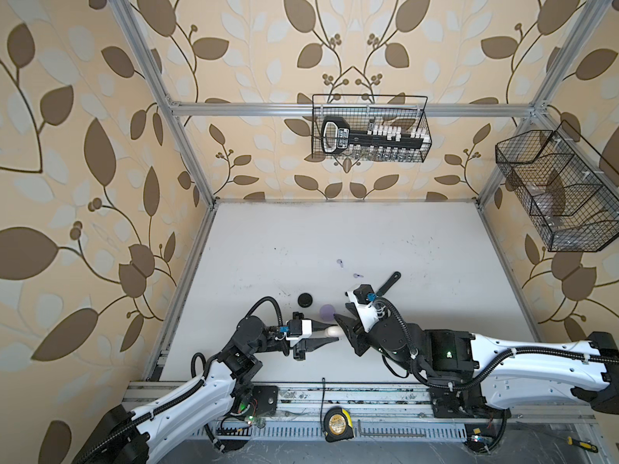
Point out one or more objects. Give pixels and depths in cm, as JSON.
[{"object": "yellow black tape measure", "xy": [338, 425], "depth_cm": 69.0}, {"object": "yellow handled screwdriver", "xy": [570, 441], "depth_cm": 69.0}]
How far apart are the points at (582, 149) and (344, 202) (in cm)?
79.0
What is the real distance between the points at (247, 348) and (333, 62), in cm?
79.9
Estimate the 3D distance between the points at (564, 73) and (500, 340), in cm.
83.0
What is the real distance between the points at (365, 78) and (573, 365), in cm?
84.3
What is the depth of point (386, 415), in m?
0.74
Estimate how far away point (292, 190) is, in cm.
121.5
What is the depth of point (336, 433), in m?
0.68
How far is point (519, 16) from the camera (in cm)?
75.4
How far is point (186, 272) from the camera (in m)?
1.06
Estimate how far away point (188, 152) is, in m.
1.05
